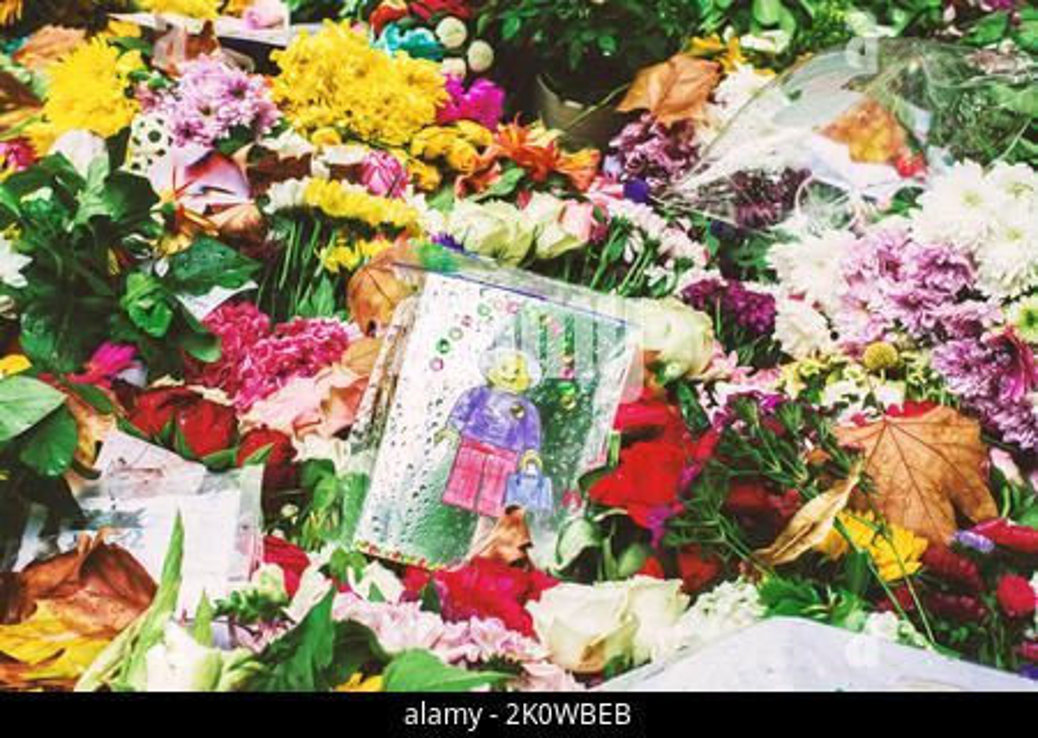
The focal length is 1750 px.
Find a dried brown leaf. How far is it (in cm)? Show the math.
Pixel: (926, 471)
Opposite edges: (840, 427), (997, 510)
Size in pixels = √((997 − 840)² + (510 − 427)²) = 178 px
Physical size ≈ 14.2 cm
Depth = focal length × physical size / size in pixels = 1750 × 14.2 / 178 = 139.6 cm
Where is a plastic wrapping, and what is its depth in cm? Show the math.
Pixel: (485, 411)
Opposite edges: (386, 556), (568, 287)
Size in pixels = √((568 − 386)² + (556 − 287)²) = 325 px
Physical size ≈ 27.1 cm
Depth = focal length × physical size / size in pixels = 1750 × 27.1 / 325 = 145.9 cm
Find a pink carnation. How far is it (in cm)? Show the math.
Pixel: (474, 102)
Opposite edges: (446, 104), (504, 102)
Size in pixels = √((504 − 446)² + (104 − 102)²) = 58 px
Physical size ≈ 6.2 cm
Depth = focal length × physical size / size in pixels = 1750 × 6.2 / 58 = 187.1 cm
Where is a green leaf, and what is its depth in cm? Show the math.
Pixel: (155, 614)
Opposite edges: (128, 690), (183, 522)
Size in pixels = √((183 − 128)² + (690 − 522)²) = 177 px
Physical size ≈ 11.8 cm
Depth = focal length × physical size / size in pixels = 1750 × 11.8 / 177 = 116.7 cm
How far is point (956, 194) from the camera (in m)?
1.560
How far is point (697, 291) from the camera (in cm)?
166.7
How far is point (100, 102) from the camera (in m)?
1.750
